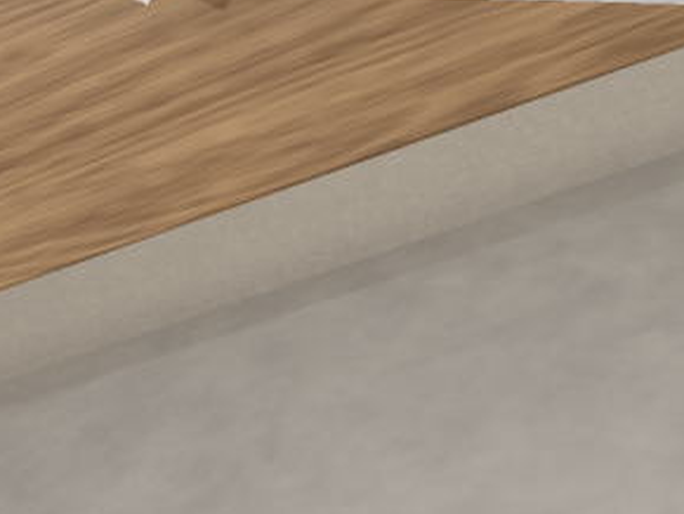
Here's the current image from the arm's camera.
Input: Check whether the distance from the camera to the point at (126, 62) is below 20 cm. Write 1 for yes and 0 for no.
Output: 0
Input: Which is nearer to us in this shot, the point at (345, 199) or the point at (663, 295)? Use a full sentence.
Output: In the comparison between the point at (345, 199) and the point at (663, 295), the closer to the camera is the point at (663, 295).
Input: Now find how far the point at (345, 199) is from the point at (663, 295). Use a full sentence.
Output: In the real scene, the point at (663, 295) and the point at (345, 199) are separated by 39.0 cm, point to point.
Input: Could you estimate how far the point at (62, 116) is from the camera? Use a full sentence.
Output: The distance from the camera to the point at (62, 116) comes out to 37.0 cm.
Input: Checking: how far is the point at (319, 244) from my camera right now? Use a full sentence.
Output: From the viewpoint of this photo, the point at (319, 244) is 118.9 cm away.
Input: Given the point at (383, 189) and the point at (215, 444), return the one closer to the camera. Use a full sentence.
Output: Out of the point at (383, 189) and the point at (215, 444), closest to the camera is the point at (215, 444).
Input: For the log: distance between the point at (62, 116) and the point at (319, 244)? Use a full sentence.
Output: The 3D distance between the point at (62, 116) and the point at (319, 244) comes to 82.3 cm.
